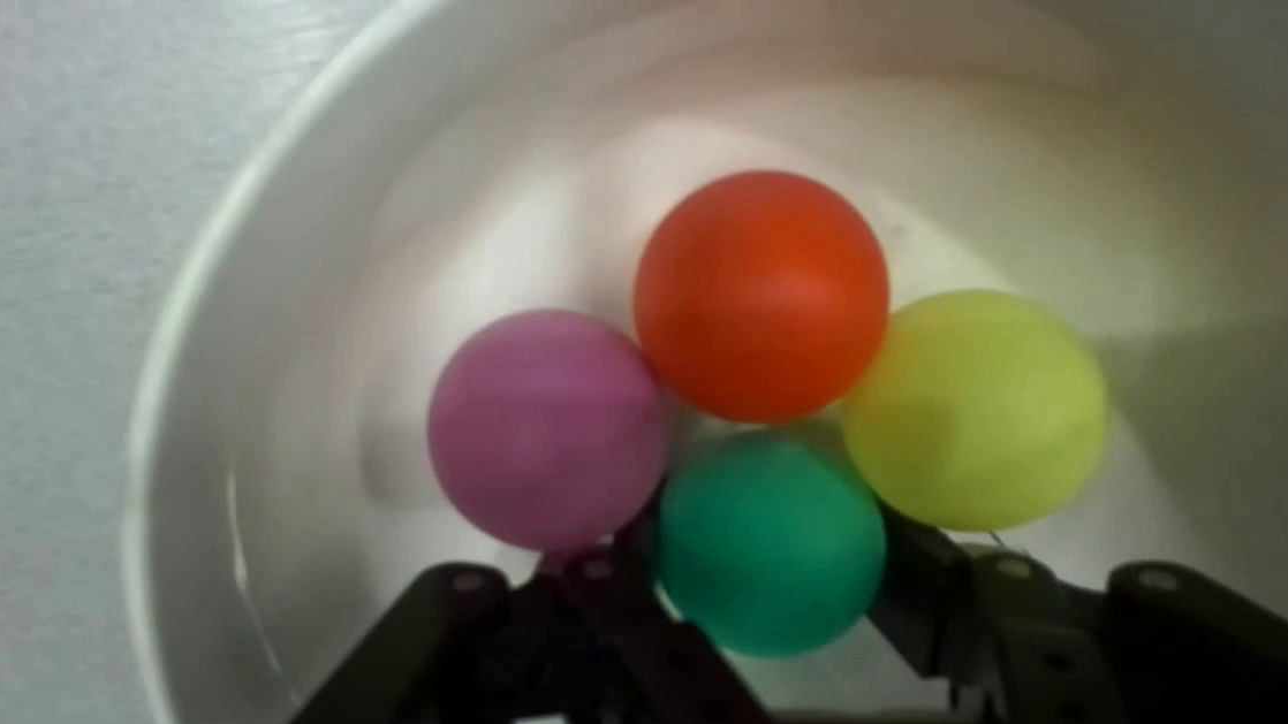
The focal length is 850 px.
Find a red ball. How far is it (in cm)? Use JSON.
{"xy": [763, 296], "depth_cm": 12.3}
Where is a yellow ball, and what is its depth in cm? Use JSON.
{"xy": [974, 408], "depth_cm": 12.6}
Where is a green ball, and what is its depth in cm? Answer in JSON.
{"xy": [772, 563], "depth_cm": 13.6}
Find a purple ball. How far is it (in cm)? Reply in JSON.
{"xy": [548, 429], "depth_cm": 13.4}
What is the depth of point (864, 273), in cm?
12.6
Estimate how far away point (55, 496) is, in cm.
18.3
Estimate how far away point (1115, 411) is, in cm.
15.2
